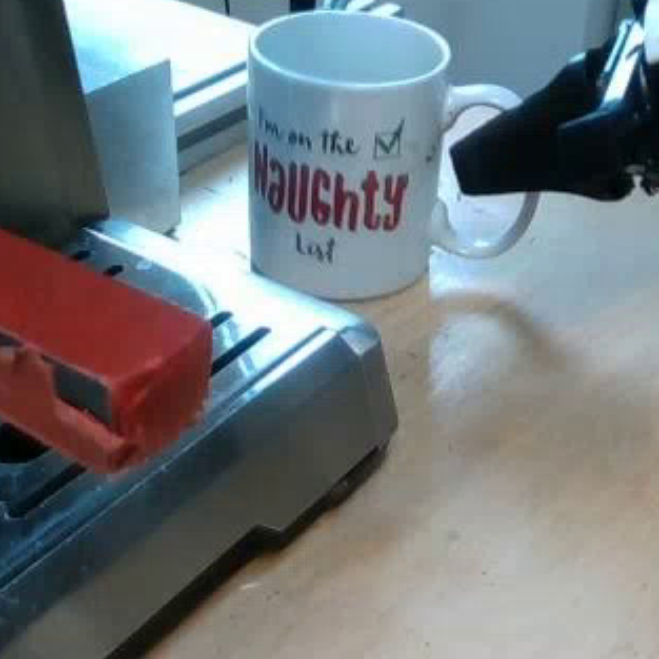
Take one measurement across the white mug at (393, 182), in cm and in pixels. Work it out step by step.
True size ≈ 11.5 cm
Edges: (393, 17), (393, 291)
Size in the image = 291 − 17 = 274 px
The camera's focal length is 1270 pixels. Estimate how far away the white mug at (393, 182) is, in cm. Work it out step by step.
Distance = focal length × true size / size in the image = 1270 × 11.5 / 274 = 53.3 cm
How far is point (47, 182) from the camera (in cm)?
45.3
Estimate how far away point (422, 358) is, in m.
0.511
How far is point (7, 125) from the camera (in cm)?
42.6
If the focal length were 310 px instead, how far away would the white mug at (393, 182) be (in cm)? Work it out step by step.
Distance = focal length × true size / size in the image = 310 × 11.5 / 274 = 13.0 cm
